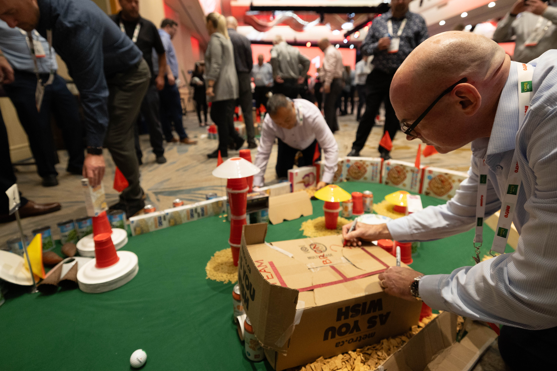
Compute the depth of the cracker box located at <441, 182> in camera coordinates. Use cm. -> approximately 162.1 centimeters
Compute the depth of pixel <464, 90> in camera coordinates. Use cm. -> approximately 58.9 centimeters
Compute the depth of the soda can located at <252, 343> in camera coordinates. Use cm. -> approximately 77.6 centimeters
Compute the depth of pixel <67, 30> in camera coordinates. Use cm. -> approximately 102.3 centimeters
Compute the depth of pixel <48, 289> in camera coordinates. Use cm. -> approximately 101.6 centimeters
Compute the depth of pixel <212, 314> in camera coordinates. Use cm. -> approximately 92.5 centimeters
